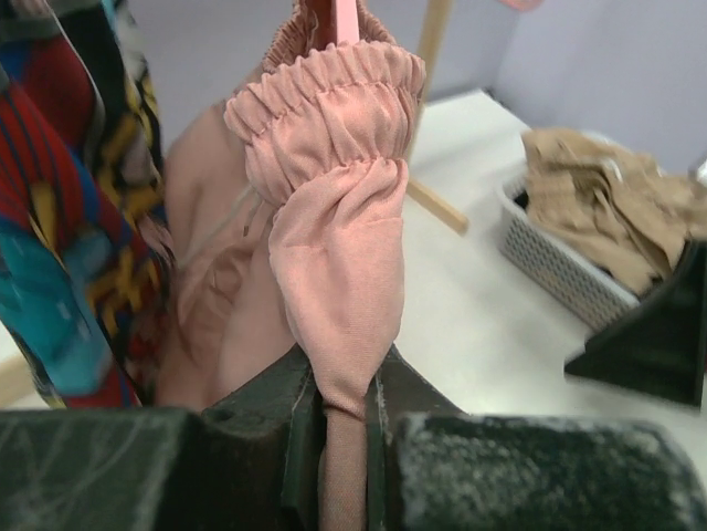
Q1. Does the white basket located at column 558, row 266 or the spot at pixel column 296, row 175 sit farther from the camera?
A. the white basket located at column 558, row 266
B. the spot at pixel column 296, row 175
A1. A. the white basket located at column 558, row 266

Q2. How far away does the spot at pixel column 116, row 392 sit from the point where this was shot?
A. 18.9 cm
B. 80.0 cm
C. 49.5 cm
D. 30.6 cm
A2. A. 18.9 cm

Q3. Camera distance of the spot at pixel column 370, row 84?
A. 10.3 cm
B. 4.8 cm
C. 22.1 cm
A3. A. 10.3 cm

Q4. please estimate depth for the spot at pixel column 535, row 165
A. 205.8 cm
B. 109.1 cm
C. 388.2 cm
D. 57.9 cm
A4. D. 57.9 cm

Q5. How much distance separates the camera from the spot at pixel column 161, row 70?
A. 124.4 cm
B. 28.3 cm
C. 261.1 cm
D. 59.3 cm
A5. D. 59.3 cm

Q6. Tell me how far into the scene the spot at pixel column 214, row 433 sits, measured from the camera.
A. 6.7 cm
B. 2.1 cm
C. 3.7 cm
A6. C. 3.7 cm

